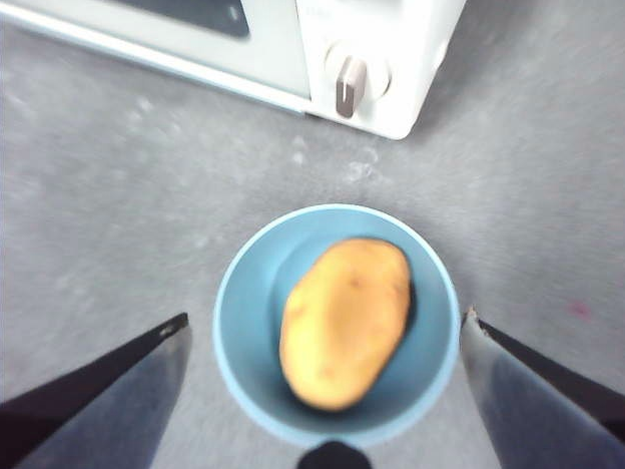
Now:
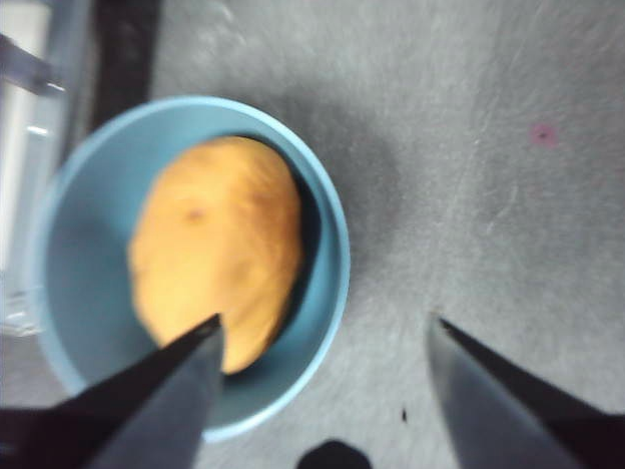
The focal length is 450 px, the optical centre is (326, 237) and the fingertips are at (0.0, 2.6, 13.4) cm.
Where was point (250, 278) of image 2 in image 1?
[378, 339]
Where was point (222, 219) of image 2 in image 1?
[374, 293]
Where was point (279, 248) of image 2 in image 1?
[400, 325]
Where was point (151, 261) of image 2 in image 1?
[311, 305]
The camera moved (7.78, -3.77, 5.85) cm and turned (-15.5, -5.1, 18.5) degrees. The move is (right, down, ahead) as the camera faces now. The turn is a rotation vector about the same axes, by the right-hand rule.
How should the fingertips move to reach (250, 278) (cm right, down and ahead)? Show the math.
In image 1: (378, 339)
Lens distortion: small
Without the rotation = (378, 339) rotated by (15.5, 5.1, -18.5) degrees = (428, 190)
Disparity in x = 428 − 250 = 178 px
Pixels from centre = 428 − 326 = 102 px
Depth = (focal length × move right − pixels from centre × move ahead) ÷ disparity = (450 × 7.78 − 102 × 5.85) ÷ 178 = (3501 − 596.7) ÷ 178 = 2904.3 ÷ 178 = 16.3 cm
Right of the camera = (x − centre x) × depth ÷ focal length = (250 − 326) × 16.3 ÷ 450 = -2.8 cm
Down from the camera = (y − centre y) × depth ÷ focal length = (278 − 237) × 16.3 ÷ 450 = 1.5 cm
Offset = (right, down, depth) − fingertips = (-2.8, 1.5, 16.3) − (0.0, 2.6, 13.4) = (-2.8, -1.1, 2.9) cm
Between the fingers? no
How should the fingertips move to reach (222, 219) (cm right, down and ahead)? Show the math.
In image 1: (374, 293)
Lens distortion: small
Without the rotation = (374, 293) rotated by (15.5, 5.1, -18.5) degrees = (411, 147)
Disparity in x = 411 − 222 = 189 px
Pixels from centre = 411 − 326 = 85 px
Depth = (focal length × move right − pixels from centre × move ahead) ÷ disparity = (450 × 7.78 − 85 × 5.85) ÷ 189 = (3501 − 497.25) ÷ 189 = 3003.75 ÷ 189 = 15.9 cm
Right of the camera = (x − centre x) × depth ÷ focal length = (222 − 326) × 15.9 ÷ 450 = -3.7 cm
Down from the camera = (y − centre y) × depth ÷ focal length = (219 − 237) × 15.9 ÷ 450 = -0.6 cm
Offset = (right, down, depth) − fingertips = (-3.7, -0.6, 15.9) − (0.0, 2.6, 13.4) = (-3.7, -3.2, 2.5) cm
Between the fingers? no
